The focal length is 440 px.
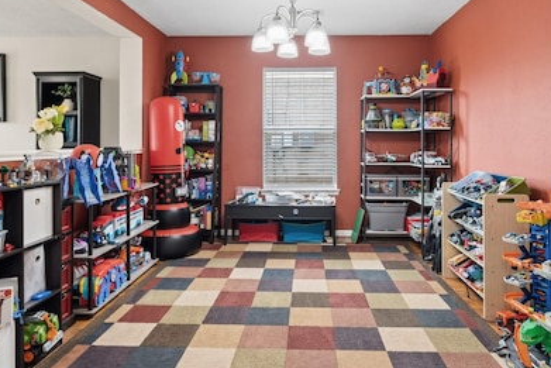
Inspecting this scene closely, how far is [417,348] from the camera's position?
9.02 feet

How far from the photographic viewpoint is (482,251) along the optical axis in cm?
324

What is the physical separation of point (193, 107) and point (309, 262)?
248cm

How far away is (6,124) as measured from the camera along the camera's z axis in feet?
19.6

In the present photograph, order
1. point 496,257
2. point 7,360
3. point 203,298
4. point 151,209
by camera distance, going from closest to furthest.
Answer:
point 7,360, point 496,257, point 203,298, point 151,209

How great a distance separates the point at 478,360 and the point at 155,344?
6.49 ft

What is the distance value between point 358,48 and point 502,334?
402cm

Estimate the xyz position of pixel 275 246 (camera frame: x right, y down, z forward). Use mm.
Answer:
(9, 761, 5504)

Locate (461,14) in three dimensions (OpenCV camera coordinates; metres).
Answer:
(2.00, -1.82, 4.52)

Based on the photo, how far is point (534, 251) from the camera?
2.68 metres

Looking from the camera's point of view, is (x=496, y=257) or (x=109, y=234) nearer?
(x=496, y=257)

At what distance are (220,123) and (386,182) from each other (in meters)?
2.33

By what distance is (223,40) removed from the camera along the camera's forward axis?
5.82 metres

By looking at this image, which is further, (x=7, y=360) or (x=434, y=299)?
(x=434, y=299)

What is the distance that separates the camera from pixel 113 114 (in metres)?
6.00

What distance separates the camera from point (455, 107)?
4865 millimetres

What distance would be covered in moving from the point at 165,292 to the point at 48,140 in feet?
5.07

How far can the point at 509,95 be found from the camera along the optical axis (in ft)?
11.6

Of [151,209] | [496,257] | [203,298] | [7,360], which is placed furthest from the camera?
[151,209]

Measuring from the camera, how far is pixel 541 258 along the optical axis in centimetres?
258

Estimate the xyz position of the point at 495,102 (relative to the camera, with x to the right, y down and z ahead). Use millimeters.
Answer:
(1979, -737, 3813)

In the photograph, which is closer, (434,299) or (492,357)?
(492,357)

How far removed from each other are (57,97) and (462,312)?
5.15 metres
